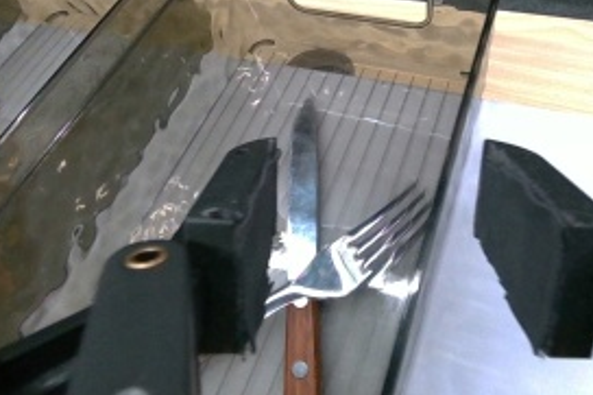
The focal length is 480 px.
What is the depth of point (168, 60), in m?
0.241
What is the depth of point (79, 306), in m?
0.222
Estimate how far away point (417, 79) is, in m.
0.273
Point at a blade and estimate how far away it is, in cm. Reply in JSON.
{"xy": [304, 145], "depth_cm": 25.7}
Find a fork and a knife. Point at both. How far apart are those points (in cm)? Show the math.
Fork: pixel (367, 249), depth ≈ 22.1 cm
Knife: pixel (304, 328), depth ≈ 19.4 cm
Difference in the image plane ≈ 3.8 cm
Depth difference = 22.1 − 19.4 = 2.7 cm
Straight-line distance = √(difference in the image plane² + depth difference²) = √(3.8² + 2.7²) = 4.7 cm
